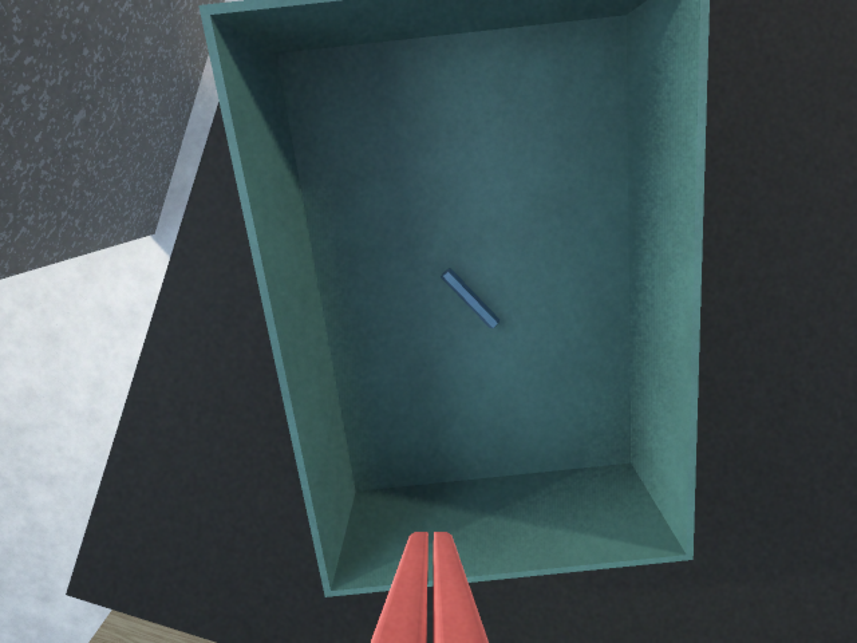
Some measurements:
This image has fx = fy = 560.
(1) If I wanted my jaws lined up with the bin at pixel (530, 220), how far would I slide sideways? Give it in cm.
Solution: 5.5 centimetres right
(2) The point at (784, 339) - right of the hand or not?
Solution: yep
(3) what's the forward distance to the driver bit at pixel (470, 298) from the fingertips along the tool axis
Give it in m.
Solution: 0.217 metres
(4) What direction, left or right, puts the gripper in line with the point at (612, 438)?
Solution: right
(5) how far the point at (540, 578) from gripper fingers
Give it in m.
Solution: 0.320 metres
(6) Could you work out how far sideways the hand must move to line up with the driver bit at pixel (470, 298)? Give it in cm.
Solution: 2.1 centimetres right
